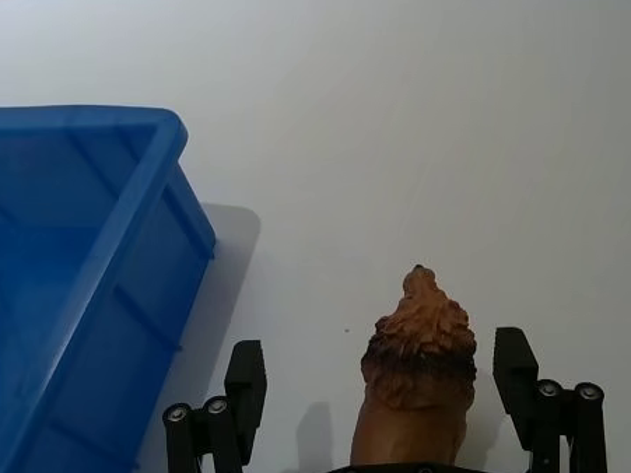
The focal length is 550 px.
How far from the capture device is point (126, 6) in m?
0.435

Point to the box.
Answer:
[72, 281]

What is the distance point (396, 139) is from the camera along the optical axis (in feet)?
0.946

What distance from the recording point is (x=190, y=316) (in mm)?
250

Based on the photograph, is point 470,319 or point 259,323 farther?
point 259,323

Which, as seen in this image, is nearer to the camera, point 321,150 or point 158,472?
point 158,472

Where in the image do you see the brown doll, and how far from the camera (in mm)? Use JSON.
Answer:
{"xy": [420, 360], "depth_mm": 152}

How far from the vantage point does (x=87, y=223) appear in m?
0.287

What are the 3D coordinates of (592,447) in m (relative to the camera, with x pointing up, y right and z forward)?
(-0.052, 0.068, 0.131)

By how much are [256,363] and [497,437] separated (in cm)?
9.0

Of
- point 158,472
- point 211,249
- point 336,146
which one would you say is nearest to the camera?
point 158,472

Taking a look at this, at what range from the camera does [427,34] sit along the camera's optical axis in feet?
1.105

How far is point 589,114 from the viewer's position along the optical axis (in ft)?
0.875

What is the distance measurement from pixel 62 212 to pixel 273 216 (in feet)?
0.344

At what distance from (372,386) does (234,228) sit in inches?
5.37

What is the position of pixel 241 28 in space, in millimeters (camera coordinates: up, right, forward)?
(146, -52, 384)

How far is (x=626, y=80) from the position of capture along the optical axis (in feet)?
0.903

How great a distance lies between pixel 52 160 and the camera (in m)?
0.252

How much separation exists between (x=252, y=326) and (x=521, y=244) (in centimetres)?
12.1
